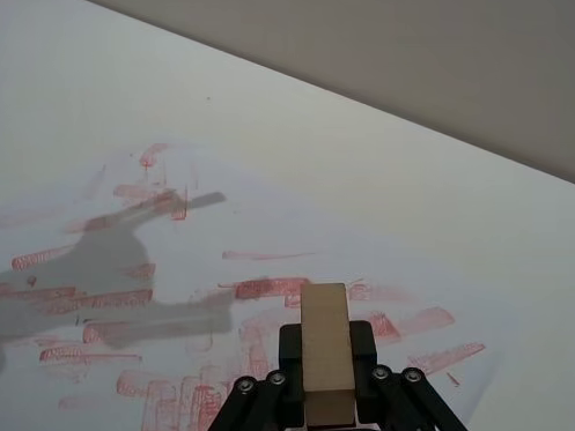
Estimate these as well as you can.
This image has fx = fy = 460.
1. Depth of the stamp at x=325, y=347 from the viewer?
A) 6.0 inches
B) 2.8 inches
A)
2. If I'm looking through this camera, how far away is the spot at x=98, y=399?
A) 16.5 inches
B) 7.7 inches
B)
3. Tell me the distance between the camera and the spot at x=530, y=425.
A) 13.7 inches
B) 25.5 inches
C) 4.0 inches
D) 7.4 inches
D)
4. Which of the spot at x=523, y=318 or the paper at x=96, y=245 is the shorter distance from the camera?
A) the paper at x=96, y=245
B) the spot at x=523, y=318
B)
5. Identify the one closer to the camera: the spot at x=325, y=371 or the spot at x=485, y=105.
A) the spot at x=485, y=105
B) the spot at x=325, y=371
B)
6. Is the camera more than 30 inches away from the spot at x=222, y=179?
A) Yes
B) No
B)
7. Camera distance of the spot at x=399, y=166?
A) 28.1 inches
B) 6.2 inches
C) 13.3 inches
C)
